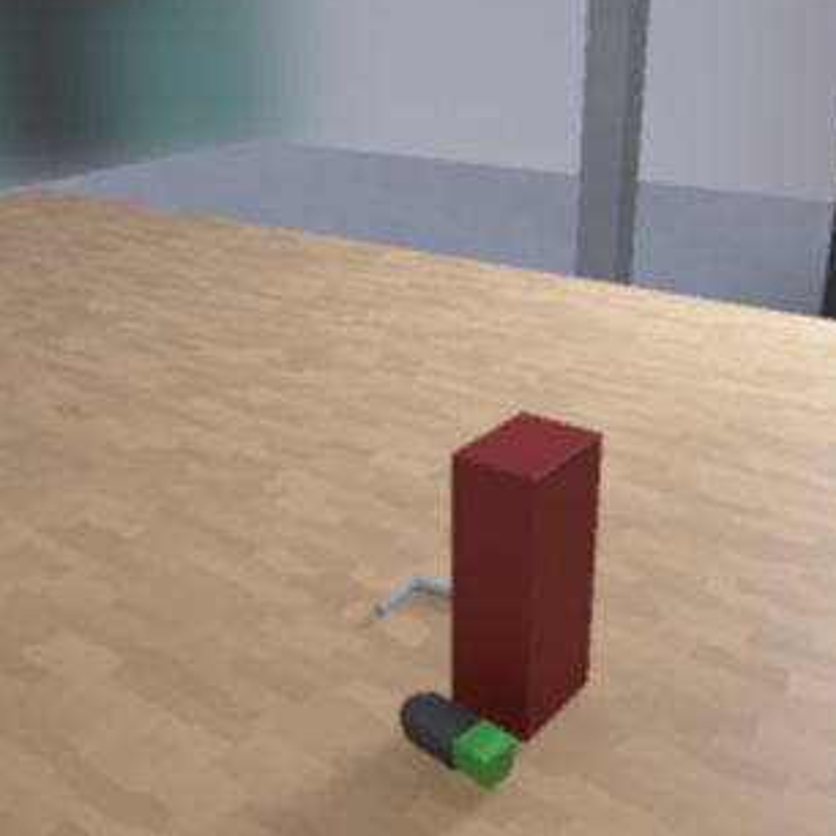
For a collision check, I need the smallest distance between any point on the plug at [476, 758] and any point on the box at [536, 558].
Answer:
8 millimeters
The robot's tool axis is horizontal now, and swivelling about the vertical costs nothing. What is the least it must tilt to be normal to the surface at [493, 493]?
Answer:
0 degrees
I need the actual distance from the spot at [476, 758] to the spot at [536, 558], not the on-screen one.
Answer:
66 millimeters
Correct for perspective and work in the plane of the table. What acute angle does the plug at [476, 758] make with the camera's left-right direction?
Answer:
45 degrees
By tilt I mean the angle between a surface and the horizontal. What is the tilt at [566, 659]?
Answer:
90 degrees
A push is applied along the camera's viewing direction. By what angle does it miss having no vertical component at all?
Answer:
24 degrees
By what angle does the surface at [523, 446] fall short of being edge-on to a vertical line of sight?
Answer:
90 degrees
